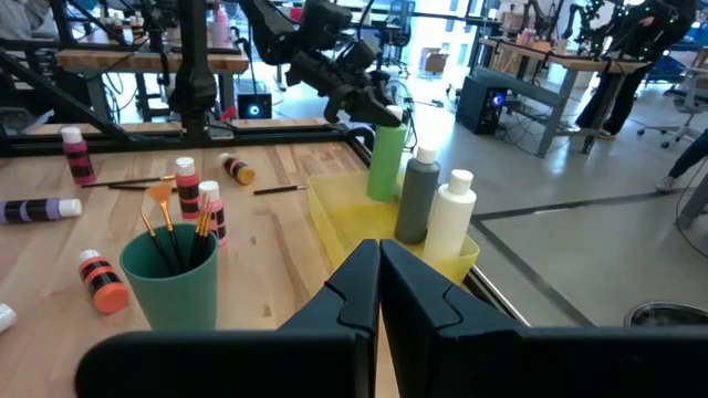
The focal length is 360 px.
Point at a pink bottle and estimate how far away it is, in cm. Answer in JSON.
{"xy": [74, 144], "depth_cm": 61.6}
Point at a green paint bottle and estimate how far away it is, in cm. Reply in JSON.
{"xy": [389, 143], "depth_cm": 58.1}
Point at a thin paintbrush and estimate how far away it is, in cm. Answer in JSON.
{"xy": [151, 231], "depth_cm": 36.1}
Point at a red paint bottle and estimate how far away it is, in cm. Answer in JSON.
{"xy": [188, 178], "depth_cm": 55.8}
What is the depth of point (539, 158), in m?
3.184
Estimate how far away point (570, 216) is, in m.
2.380
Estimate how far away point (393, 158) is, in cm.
59.5
